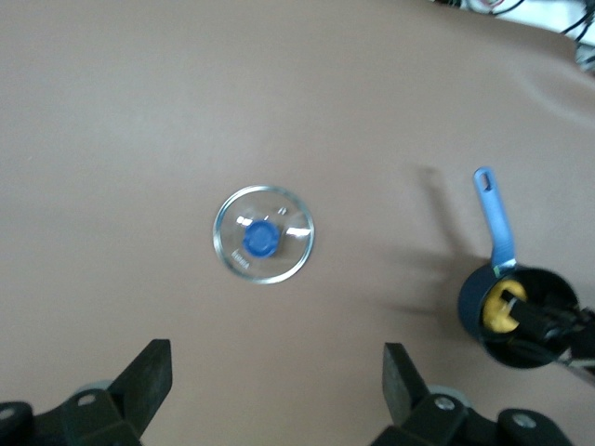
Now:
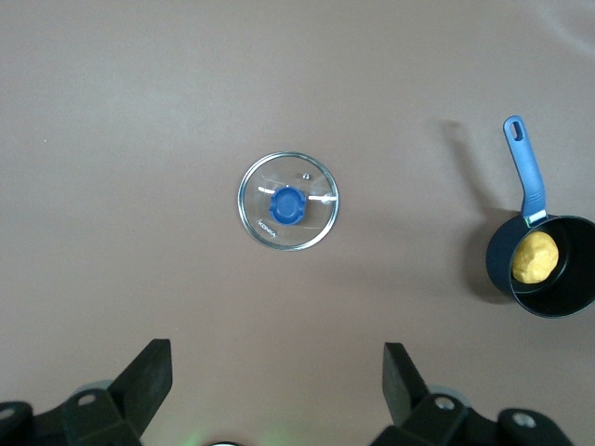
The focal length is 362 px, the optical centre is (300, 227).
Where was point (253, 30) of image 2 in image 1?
[241, 68]
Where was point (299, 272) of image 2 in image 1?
[270, 305]
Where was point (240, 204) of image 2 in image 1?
[216, 233]
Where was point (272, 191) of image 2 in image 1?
[248, 223]
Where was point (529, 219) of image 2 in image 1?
[498, 268]
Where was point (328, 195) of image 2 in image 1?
[303, 230]
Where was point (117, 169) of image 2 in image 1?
[97, 190]
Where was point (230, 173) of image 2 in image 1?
[208, 202]
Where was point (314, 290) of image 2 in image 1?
[284, 324]
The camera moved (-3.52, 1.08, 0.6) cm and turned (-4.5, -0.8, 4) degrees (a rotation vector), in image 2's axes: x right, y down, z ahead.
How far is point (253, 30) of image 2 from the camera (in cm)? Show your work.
Match in image 1: (241, 68)
Lens distortion: small
With the camera's turn undone = (241, 68) rotated by (4.5, 0.8, -4) degrees = (232, 38)
Parallax in x = 232 − 253 = -21 px
Pixels from centre = 232 − 300 = -68 px
Depth = (focal length × move right − pixels from centre × move ahead) / parallax = (362 × (-3.52) − (-68) × 0.6) / (-21) = (-1274.24 − (-40.8)) / (-21) = -1233.44 / (-21) = 58.7 cm
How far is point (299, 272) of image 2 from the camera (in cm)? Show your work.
Match in image 1: (270, 305)
Lens distortion: small
With the camera's turn undone = (270, 305) rotated by (4.5, 0.8, -4) degrees = (280, 277)
Parallax in x = 280 − 299 = -19 px
Pixels from centre = 280 − 300 = -20 px
Depth = (focal length × move right − pixels from centre × move ahead) / parallax = (362 × (-3.52) − (-20) × 0.6) / (-19) = (-1274.24 − (-12)) / (-19) = -1262.24 / (-19) = 66.4 cm
